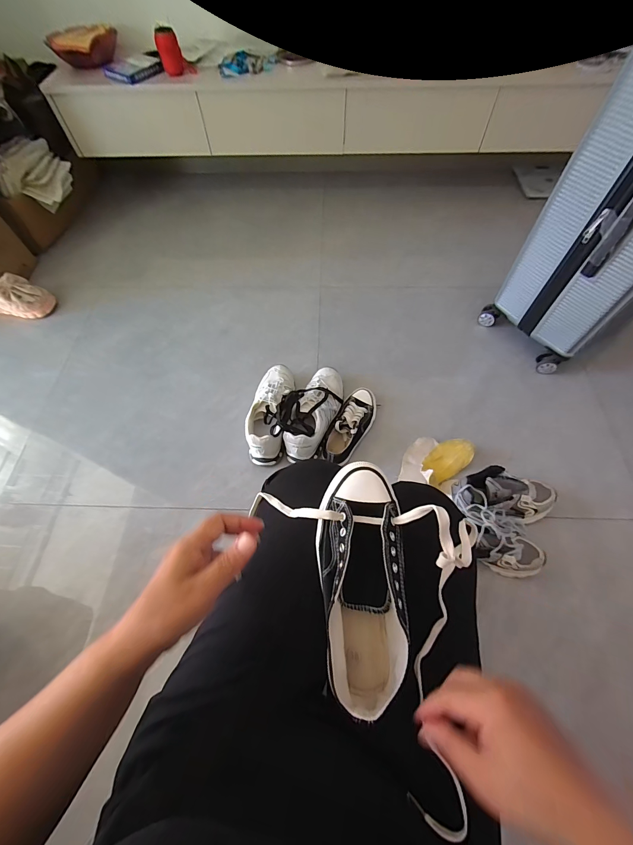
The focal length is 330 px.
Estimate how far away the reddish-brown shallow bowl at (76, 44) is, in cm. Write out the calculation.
Edge pixels: (45, 43), (117, 36)
True size parallel to the image plane ≈ 24.8 cm
Size in the image = sqrt((117 - 45)^2 + (43 - 36)^2) = 72 px
Distance = focal length * true size / size in the image = 330 * 24.8 / 72 = 113.7 cm
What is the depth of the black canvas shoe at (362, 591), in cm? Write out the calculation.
Edge pixels: (351, 464), (375, 721)
True size parallel to the image plane ≈ 26.5 cm
Size in the image = sqrt((375 - 351)^2 + (721 - 464)^2) = 258 px
Distance = focal length * true size / size in the image = 330 * 26.5 / 258 = 33.9 cm
